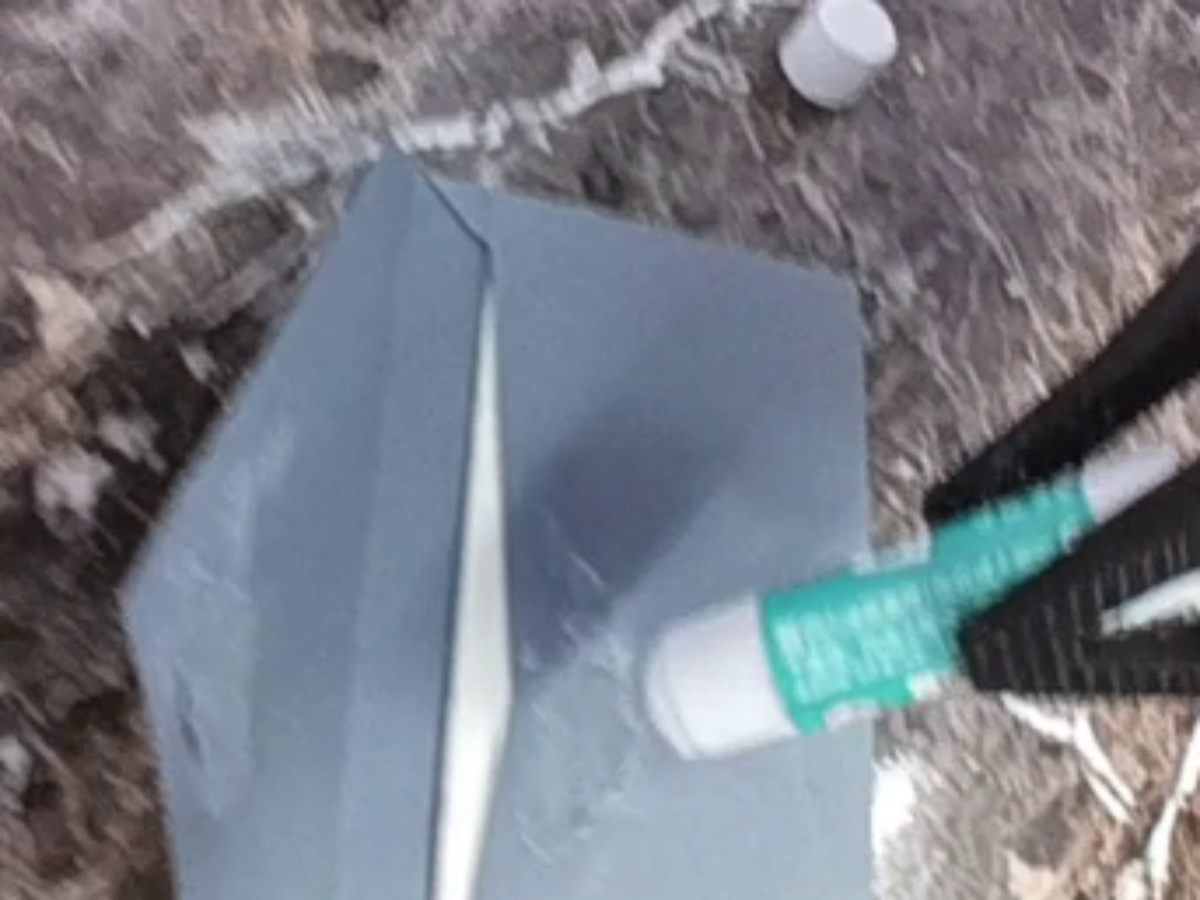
**Question:** What would you say the width of the small white cap @ (841, 43) is? Tell me briefly.
**Answer:** I'd estimate 2.5 cm.

**Question:** Is it the small white cap @ (841, 43) or the green-and-white glue stick @ (834, 649) that's closer to the camera? Tell me briefly.
**Answer:** The green-and-white glue stick is closer.

**Question:** the depth at the envelope @ (530, 435)? Tell me briefly.
**Answer:** Around 24.5 cm.

